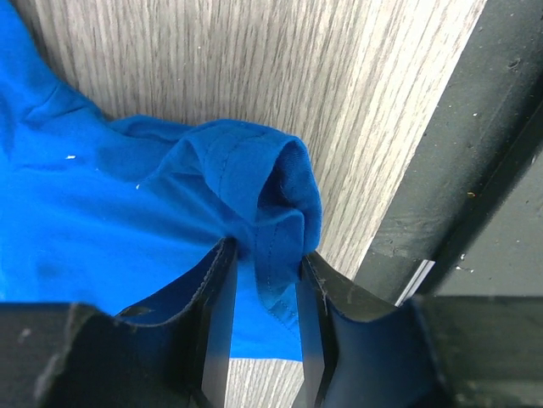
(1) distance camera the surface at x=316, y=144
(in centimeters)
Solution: Around 12.1 cm.
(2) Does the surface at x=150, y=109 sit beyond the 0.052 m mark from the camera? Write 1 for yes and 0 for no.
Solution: 1
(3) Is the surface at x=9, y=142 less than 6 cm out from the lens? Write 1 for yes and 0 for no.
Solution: 0
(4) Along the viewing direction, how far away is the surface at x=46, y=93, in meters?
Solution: Around 0.107 m.
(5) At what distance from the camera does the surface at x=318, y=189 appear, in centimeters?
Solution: Around 13.2 cm.
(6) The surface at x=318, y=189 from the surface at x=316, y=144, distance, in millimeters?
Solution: Around 20 mm.
